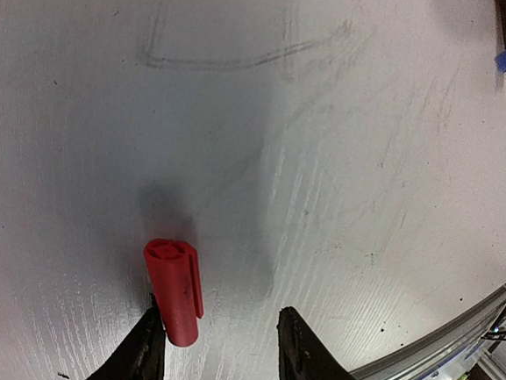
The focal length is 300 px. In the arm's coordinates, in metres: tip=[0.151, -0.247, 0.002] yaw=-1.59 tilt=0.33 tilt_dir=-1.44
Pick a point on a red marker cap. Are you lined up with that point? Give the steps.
Red marker cap: pixel (173, 289)
Where the gripper would land: (220, 306)
Gap right in the picture ≈ -0.016 m
Gap up in the picture ≈ 0.021 m
Picture right, in the arm's axes = (cos(yaw), sin(yaw)) = (cos(-1.59), sin(-1.59)) = (-0.019, -1.000)
Picture up, in the arm's axes = (-sin(yaw), cos(yaw)) = (1.000, -0.019)
Move = gap right × picture right + gap up × picture up = -0.016 × (-0.019, -1.000) + 0.021 × (1.000, -0.019) = (0.021, 0.016) m
New position = tip + move = (0.151, -0.247) + (0.021, 0.016) = (0.172, -0.231) m
Distance to move = √(0.021² + 0.016²) = 0.026 m
Lined up (within 0.02 m)? 0.026 ≥ 0.02, so no
